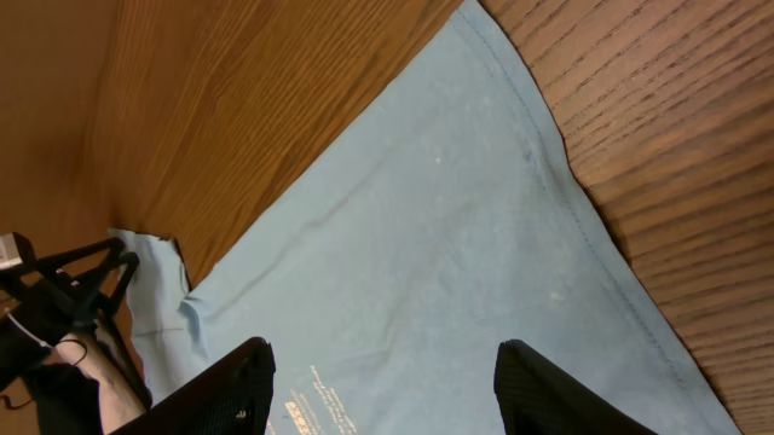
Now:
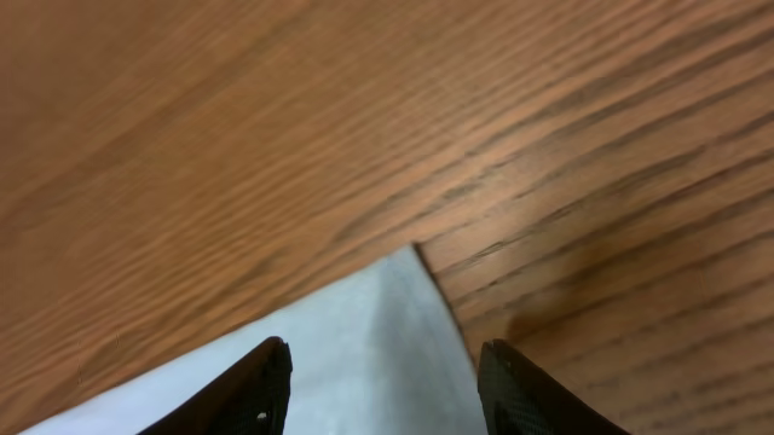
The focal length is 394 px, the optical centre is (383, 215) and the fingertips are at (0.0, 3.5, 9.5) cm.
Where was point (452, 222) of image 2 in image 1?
out of view
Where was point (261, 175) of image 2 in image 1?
out of view
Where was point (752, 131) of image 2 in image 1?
out of view
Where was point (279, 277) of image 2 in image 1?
[386, 62]
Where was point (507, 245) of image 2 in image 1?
out of view
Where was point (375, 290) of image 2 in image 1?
[455, 46]
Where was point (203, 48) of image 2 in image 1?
out of view
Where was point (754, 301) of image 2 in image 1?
out of view
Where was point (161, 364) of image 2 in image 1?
[321, 153]
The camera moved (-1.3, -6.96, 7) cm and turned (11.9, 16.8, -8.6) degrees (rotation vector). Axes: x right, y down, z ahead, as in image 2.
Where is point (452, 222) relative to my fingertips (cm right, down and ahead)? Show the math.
Same point in image 1: out of view, so can't triangulate
Depth ≈ 13.5 cm
Right of the camera = (x - centre x) × depth / focal length = (452 - 383) × 13.5 / 394 = 2.4 cm
Down from the camera = (y - centre y) × depth / focal length = (222 - 215) × 13.5 / 394 = 0.2 cm
From the fingertips = (right, down, depth) - fingertips = (2.4, 0.2, 13.5) - (0.0, 3.5, 9.5) = (2.4, -3.3, 4.0) cm
Would closing now pinch that exact spot? no
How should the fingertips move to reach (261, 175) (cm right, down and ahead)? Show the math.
Same point in image 1: out of view, so can't triangulate
Depth ≈ 16.5 cm
Right of the camera = (x - centre x) × depth / focal length = (261 - 383) × 16.5 / 394 = -5.1 cm
Down from the camera = (y - centre y) × depth / focal length = (175 - 215) × 16.5 / 394 = -1.7 cm
From the fingertips = (right, down, depth) - fingertips = (-5.1, -1.7, 16.5) - (0.0, 3.5, 9.5) = (-5.1, -5.2, 7.0) cm
Would closing now pinch that exact spot? no
